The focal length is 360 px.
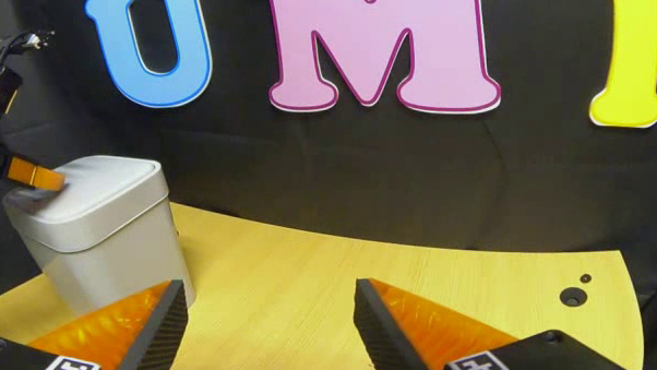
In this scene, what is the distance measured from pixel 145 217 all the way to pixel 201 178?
12.13 inches

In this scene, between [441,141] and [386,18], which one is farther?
[441,141]

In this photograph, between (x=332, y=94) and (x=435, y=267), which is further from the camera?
(x=435, y=267)

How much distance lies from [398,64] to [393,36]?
0.160 ft

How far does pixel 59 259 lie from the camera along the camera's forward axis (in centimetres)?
34.4

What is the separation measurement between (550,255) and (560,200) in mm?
165

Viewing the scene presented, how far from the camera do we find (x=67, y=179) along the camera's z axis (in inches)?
15.64

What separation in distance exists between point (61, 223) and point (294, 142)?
41.6 centimetres

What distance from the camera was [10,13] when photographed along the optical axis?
0.48 meters

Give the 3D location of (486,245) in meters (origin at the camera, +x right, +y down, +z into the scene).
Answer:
(0.320, 0.144, 0.648)

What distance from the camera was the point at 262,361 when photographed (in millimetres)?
470

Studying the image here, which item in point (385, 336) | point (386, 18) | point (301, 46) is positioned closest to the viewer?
point (385, 336)

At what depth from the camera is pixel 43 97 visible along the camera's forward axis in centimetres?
64.2

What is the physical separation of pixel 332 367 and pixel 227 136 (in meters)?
0.51

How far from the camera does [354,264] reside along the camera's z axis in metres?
0.68

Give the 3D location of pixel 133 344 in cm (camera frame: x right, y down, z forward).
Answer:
(-5.9, 6.2, 9.0)

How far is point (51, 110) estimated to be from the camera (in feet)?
2.23

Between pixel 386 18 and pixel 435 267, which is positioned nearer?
pixel 386 18

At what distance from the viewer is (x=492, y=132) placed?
0.51m

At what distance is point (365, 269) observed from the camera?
2.183ft

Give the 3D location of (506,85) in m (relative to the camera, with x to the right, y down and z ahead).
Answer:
(0.276, -0.156, 0.459)

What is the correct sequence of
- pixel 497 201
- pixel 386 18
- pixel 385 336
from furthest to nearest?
pixel 497 201, pixel 386 18, pixel 385 336

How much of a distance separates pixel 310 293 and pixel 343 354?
6.26 inches
